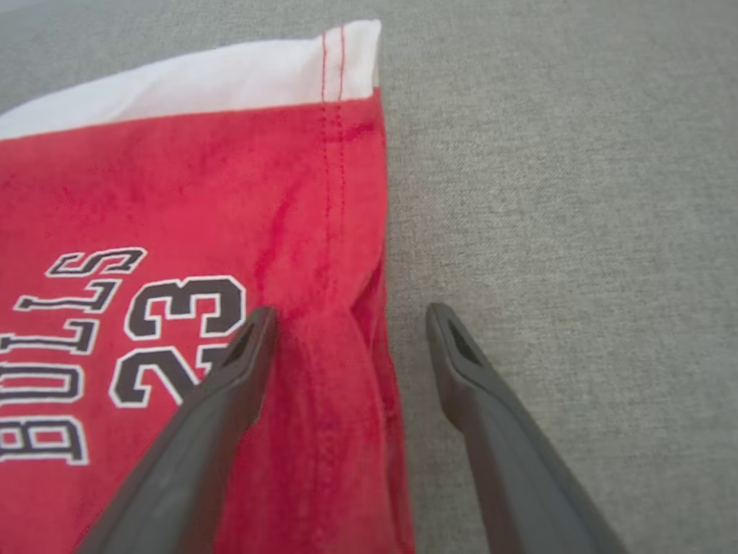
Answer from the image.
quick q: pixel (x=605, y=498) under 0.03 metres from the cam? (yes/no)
no
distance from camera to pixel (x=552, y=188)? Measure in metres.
Looks like 0.120 metres.
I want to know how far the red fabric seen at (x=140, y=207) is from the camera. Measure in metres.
Roughly 0.126 metres.
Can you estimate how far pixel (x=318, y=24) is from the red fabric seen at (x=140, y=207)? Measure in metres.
Close to 0.115 metres.
